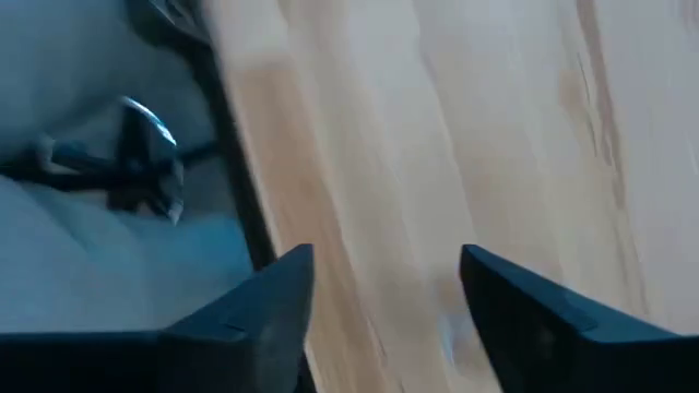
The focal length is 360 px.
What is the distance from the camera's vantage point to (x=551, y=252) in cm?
22.2

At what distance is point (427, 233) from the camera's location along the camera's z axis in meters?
0.24

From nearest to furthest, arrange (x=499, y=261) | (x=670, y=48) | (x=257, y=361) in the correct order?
(x=257, y=361) → (x=499, y=261) → (x=670, y=48)

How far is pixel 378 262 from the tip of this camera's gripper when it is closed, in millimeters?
137

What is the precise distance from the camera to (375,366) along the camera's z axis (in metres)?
0.25

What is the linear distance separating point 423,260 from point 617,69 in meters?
0.16

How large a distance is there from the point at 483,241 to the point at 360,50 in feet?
0.49

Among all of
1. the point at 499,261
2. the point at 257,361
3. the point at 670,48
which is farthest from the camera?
the point at 670,48

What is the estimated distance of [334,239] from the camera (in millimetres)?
249

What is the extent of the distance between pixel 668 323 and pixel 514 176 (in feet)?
0.42

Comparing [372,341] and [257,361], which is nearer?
[257,361]

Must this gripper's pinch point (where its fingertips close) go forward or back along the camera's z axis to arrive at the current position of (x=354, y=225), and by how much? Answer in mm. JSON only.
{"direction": "forward", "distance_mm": 136}

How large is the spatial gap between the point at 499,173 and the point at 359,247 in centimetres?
10.4

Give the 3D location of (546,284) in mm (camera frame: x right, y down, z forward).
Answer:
(41, 19, 77)

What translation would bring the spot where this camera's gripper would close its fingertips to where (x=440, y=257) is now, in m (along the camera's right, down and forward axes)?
(0.046, 0.020, 0.127)

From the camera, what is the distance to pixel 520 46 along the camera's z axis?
0.22m

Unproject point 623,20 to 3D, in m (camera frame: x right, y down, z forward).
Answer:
(0.155, -0.104, 0.204)

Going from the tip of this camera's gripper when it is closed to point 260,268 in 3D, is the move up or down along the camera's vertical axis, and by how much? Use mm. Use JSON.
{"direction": "down", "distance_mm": 32}

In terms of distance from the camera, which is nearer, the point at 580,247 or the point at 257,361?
the point at 257,361

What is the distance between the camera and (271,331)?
0.07m

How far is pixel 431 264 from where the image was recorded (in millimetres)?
237

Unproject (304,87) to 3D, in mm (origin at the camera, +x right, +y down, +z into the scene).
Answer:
(-36, -77, 244)

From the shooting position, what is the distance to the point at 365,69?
9.25 inches

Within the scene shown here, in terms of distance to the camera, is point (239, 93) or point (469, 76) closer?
point (469, 76)

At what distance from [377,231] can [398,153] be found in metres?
0.06

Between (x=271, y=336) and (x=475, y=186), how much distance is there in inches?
7.39

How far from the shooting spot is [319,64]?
0.790 ft
